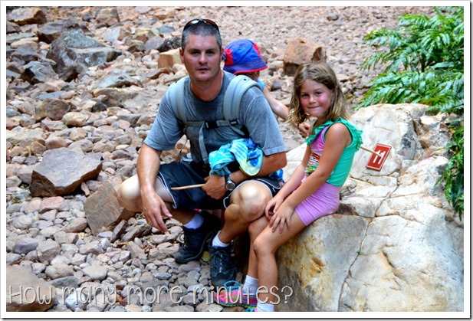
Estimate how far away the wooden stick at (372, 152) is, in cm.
362.1
